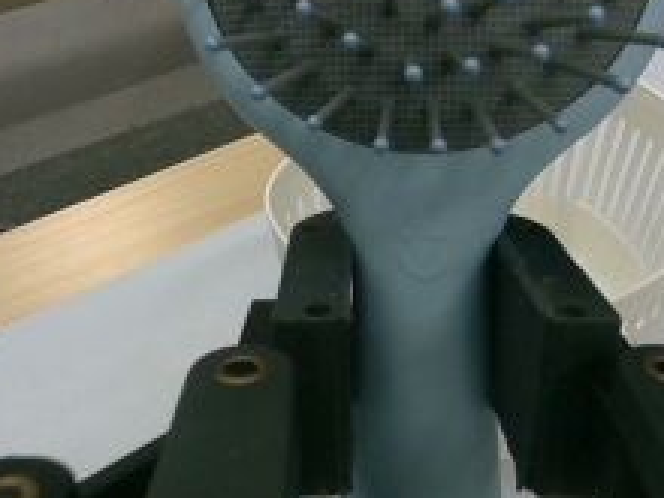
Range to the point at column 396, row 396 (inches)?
3.7 inches
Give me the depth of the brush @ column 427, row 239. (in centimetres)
9.0 centimetres
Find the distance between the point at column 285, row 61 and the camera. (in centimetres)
8.5 centimetres
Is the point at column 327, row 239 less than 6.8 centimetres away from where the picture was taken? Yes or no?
no
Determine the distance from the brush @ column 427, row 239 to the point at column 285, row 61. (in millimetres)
30 millimetres
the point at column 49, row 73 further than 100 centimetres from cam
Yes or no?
yes
